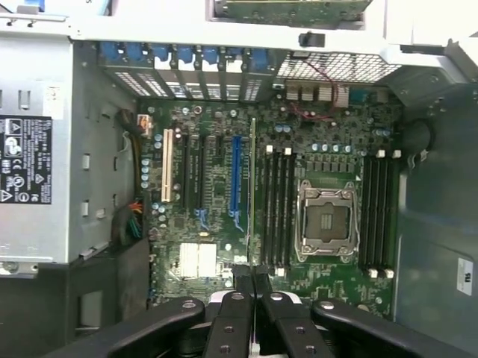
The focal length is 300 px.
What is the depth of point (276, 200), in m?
0.365
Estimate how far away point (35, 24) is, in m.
0.206
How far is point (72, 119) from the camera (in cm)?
21.5
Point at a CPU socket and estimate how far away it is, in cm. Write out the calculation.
Pixel: (326, 218)
Edges: (326, 189), (326, 255)
Size in the image = 255 - 189 = 66 px
Actual size ≈ 8.3 cm
Depth = focal length * actual size / size in the image = 300 * 8.3 / 66 = 37.7 cm
